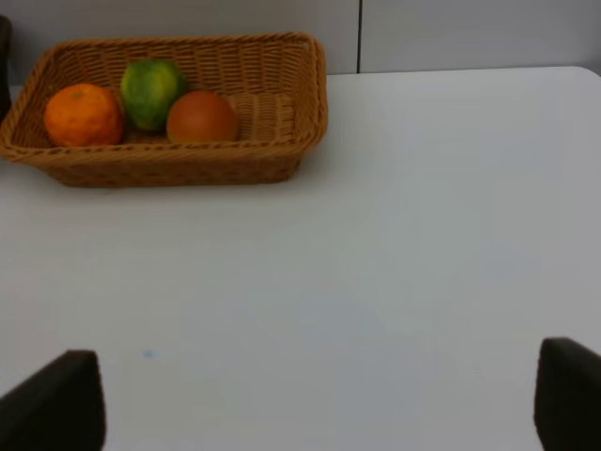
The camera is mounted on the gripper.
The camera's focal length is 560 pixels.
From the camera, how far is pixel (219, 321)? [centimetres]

Pixel (219, 321) sits about 43.9 cm away.

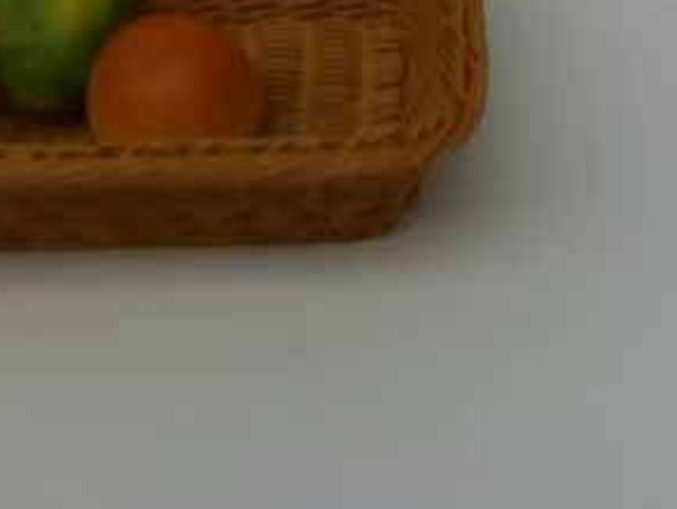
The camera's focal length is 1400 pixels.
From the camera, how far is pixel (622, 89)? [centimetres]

Pixel (622, 89) sits about 60.4 cm away.

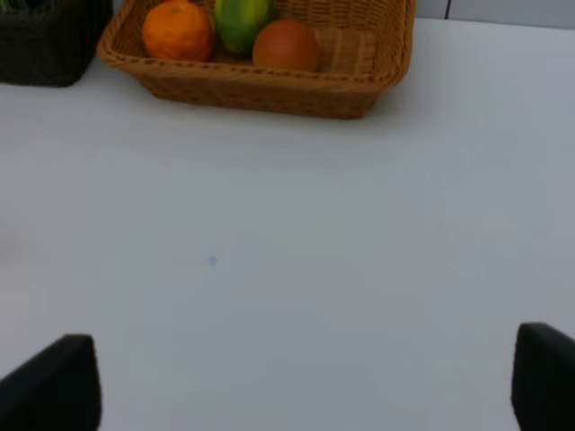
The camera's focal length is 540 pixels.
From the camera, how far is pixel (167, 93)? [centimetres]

Pixel (167, 93) sits about 53.9 cm away.

